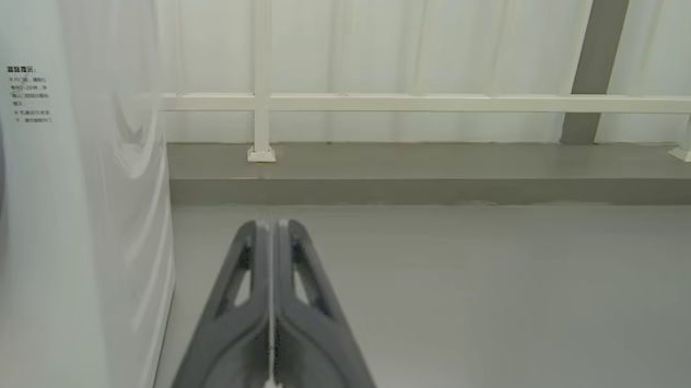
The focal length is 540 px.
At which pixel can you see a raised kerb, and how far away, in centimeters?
(538, 177), 143.5 centimeters

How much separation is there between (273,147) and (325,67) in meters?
0.259

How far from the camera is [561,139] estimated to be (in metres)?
1.705

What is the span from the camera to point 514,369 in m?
0.872

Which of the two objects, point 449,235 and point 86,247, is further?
point 449,235

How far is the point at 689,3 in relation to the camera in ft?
4.889

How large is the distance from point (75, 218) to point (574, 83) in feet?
4.844

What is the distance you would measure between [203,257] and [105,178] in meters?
0.605

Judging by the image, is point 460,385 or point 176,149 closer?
point 460,385

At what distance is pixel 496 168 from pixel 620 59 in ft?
1.625

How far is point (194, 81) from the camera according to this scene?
1389mm

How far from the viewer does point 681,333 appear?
3.290ft

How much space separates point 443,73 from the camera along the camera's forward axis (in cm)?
151.8

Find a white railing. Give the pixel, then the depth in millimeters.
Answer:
[429,102], 1454 millimeters

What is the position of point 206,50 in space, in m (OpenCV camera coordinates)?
(-0.370, -0.378, 1.365)

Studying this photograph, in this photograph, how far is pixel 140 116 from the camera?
25.38 inches

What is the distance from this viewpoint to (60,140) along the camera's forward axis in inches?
15.86

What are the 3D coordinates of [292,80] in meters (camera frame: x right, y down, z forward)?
(-0.153, -0.313, 1.465)
